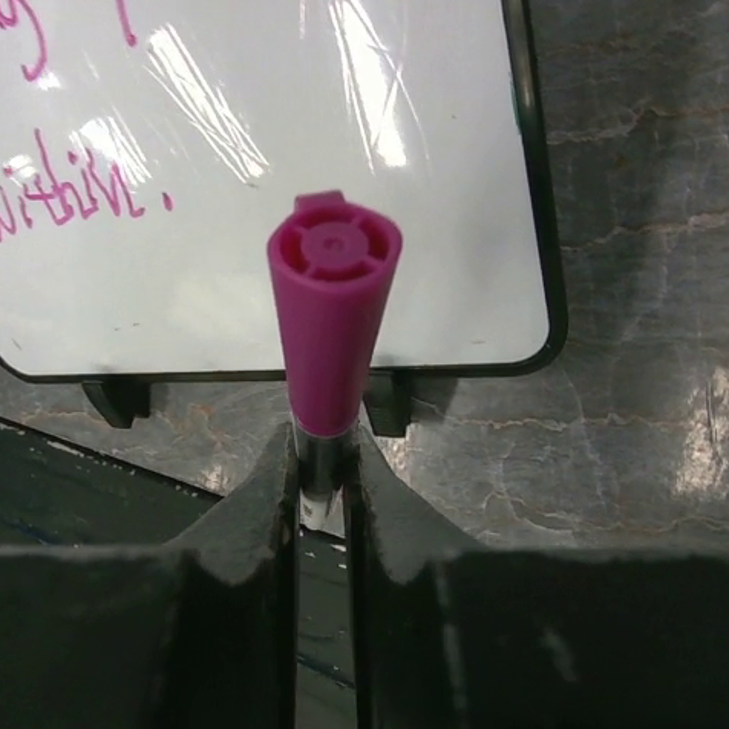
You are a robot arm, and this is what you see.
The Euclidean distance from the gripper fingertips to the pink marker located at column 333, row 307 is 0.092 m.
